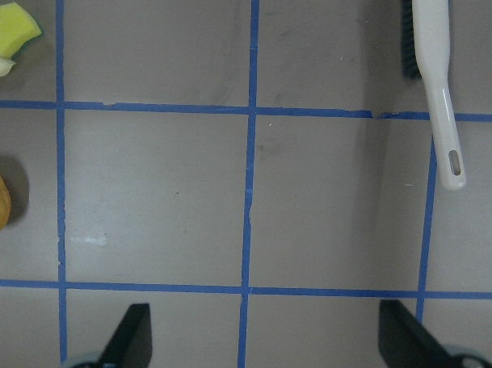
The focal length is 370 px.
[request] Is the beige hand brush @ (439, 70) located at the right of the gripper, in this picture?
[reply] Yes
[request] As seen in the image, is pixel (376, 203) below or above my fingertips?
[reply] Above
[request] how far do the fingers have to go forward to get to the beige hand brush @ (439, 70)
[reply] Around 0.273 m
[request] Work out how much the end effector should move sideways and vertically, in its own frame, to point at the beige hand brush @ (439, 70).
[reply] 0.217 m to the right, 0.151 m up
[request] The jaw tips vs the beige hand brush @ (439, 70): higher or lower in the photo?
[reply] Lower
